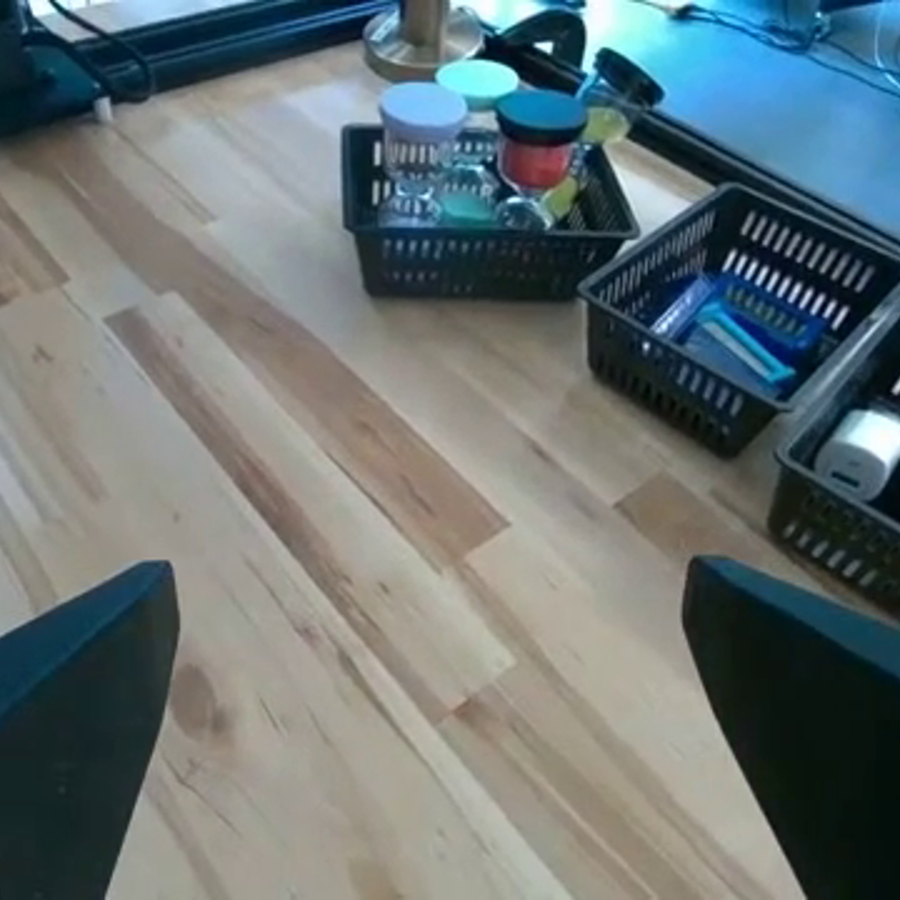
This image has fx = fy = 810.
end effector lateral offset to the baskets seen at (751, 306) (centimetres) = right 20.0
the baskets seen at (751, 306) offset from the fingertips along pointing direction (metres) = 0.354
